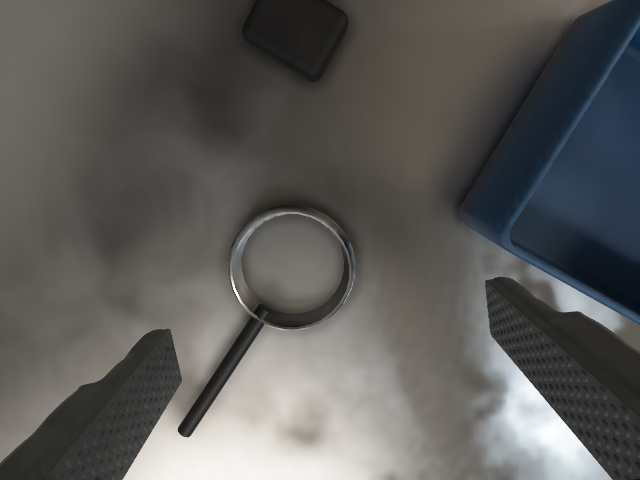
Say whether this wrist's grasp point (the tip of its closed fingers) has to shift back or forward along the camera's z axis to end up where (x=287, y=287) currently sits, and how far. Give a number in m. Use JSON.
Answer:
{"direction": "forward", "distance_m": 0.119}

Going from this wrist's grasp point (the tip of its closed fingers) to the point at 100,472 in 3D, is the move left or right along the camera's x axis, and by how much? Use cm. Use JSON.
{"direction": "left", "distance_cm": 6.4}

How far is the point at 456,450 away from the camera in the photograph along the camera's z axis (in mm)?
348

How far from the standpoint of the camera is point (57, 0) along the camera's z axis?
11.51 inches

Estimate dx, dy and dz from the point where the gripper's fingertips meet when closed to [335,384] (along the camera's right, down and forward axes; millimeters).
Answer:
(6, 61, 134)

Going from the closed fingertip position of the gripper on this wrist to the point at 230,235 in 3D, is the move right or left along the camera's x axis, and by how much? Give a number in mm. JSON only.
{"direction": "left", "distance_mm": 61}

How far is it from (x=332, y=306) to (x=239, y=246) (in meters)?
0.070

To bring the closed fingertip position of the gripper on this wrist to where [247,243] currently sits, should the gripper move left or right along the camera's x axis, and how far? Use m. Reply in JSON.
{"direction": "left", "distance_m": 0.050}

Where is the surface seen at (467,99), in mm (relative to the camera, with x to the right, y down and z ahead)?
(89, -85, 301)

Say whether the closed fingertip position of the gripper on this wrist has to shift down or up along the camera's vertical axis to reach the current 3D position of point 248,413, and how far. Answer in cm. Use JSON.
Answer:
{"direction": "down", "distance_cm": 8.2}

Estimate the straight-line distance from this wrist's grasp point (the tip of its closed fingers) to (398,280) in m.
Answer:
0.128

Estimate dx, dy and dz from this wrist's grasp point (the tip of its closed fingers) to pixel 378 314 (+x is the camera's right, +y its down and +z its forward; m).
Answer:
(0.034, 0.011, 0.124)

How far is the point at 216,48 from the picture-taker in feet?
0.973

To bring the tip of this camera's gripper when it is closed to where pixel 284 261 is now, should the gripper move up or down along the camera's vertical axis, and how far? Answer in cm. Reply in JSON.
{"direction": "up", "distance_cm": 2.4}

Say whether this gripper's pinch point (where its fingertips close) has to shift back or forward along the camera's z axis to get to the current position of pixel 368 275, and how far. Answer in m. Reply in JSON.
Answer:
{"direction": "forward", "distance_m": 0.118}

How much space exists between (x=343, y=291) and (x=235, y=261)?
71mm

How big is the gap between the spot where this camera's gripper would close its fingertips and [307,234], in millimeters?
119

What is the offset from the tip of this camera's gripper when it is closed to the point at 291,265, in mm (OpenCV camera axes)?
(-22, -21, 116)

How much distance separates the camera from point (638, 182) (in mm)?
306

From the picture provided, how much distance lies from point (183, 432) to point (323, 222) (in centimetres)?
16.4
